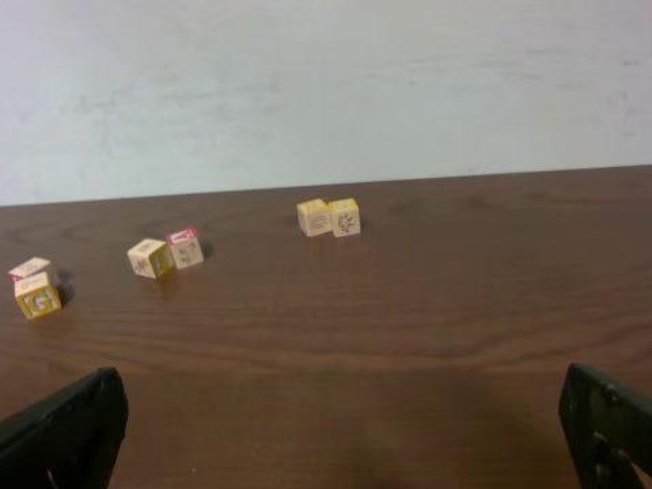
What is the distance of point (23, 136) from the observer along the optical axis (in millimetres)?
638

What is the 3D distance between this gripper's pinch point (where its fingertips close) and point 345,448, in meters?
0.20

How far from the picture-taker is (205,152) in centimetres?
61.2

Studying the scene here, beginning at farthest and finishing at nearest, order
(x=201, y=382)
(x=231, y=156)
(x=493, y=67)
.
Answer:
1. (x=231, y=156)
2. (x=493, y=67)
3. (x=201, y=382)

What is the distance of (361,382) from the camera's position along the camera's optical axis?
12.24 inches

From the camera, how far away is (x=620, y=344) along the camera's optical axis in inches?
12.02

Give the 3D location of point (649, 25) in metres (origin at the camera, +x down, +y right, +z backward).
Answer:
(-0.241, 0.356, -0.472)

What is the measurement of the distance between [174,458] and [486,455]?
0.19 meters

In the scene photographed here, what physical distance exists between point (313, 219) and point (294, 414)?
0.24 metres

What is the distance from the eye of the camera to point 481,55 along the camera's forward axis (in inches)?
19.94

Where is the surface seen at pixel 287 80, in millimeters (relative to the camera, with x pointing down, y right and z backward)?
(-204, -48, -549)

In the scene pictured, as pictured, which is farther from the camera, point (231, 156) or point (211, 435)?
point (231, 156)

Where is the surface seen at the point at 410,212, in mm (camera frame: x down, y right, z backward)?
(-38, 100, -517)

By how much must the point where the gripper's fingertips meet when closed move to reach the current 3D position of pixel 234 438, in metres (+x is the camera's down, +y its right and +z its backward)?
(0.091, -0.061, -0.191)

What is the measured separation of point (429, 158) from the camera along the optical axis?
22.66 inches

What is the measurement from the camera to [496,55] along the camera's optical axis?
50.5 cm

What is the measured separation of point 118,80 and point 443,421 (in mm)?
563

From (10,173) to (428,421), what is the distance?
0.71 meters

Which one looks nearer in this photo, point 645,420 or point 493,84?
point 645,420

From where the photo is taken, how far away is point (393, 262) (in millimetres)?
432

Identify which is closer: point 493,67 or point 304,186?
point 493,67

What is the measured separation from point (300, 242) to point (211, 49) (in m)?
0.27

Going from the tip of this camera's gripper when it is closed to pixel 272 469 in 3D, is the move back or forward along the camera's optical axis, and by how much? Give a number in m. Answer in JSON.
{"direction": "forward", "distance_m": 0.169}

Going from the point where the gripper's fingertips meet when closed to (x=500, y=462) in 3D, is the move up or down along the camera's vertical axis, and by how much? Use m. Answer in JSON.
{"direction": "down", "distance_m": 0.089}

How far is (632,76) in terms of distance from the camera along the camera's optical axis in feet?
1.64

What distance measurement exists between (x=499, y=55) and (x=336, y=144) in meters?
0.22

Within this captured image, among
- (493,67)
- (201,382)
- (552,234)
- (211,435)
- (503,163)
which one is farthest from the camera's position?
(503,163)
